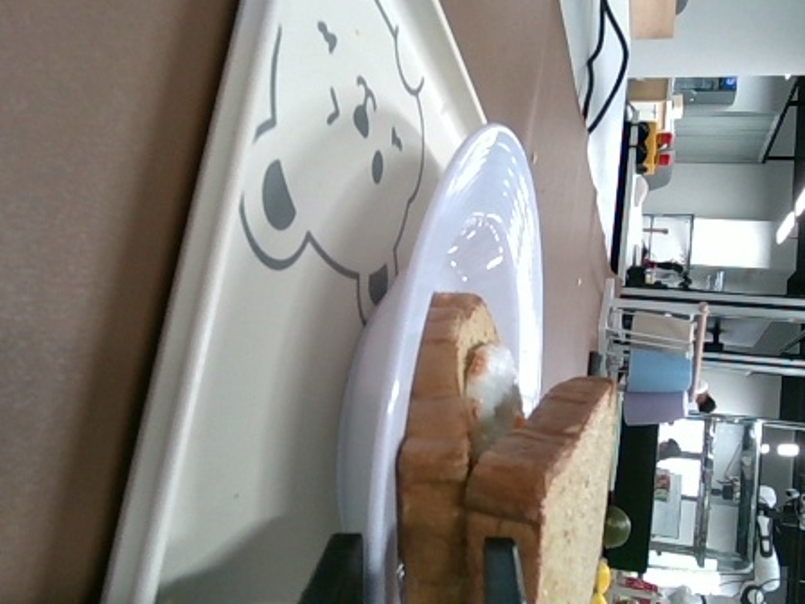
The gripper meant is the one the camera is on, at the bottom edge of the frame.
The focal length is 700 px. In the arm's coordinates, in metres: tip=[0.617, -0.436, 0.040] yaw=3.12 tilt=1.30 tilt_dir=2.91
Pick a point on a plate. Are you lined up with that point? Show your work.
Plate: at (478, 243)
Spot straight below the gripper: (379, 593)
Gap right in the image: about 0.135 m
Gap up in the image: about 0.063 m
Image right, in the arm's axes = (cos(yaw), sin(yaw)) = (cos(3.12), sin(3.12)) = (-1.000, 0.022)
Image up, in the arm's axes = (-sin(yaw), cos(yaw)) = (-0.022, -1.000)
Move = gap right * image right + gap up * image up = 0.135 * (-1.000, 0.022) + 0.063 * (-0.022, -1.000) = (-0.136, -0.060) m
New position = tip + move = (0.617, -0.436) + (-0.136, -0.060) = (0.481, -0.496) m
Distance to move = sqrt((-0.136)^2 + (-0.060)^2) = 0.149 m
Lined up (within 0.02 m)? 0.149 >= 0.02, so no
